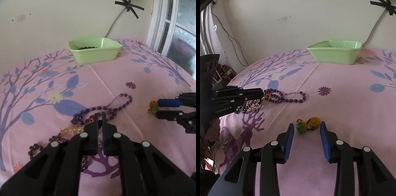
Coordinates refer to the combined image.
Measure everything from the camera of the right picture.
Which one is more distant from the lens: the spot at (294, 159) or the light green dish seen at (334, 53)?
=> The light green dish seen at (334, 53)
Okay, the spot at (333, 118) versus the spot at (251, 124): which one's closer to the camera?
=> The spot at (333, 118)
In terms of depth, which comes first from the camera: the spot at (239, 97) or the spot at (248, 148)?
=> The spot at (248, 148)
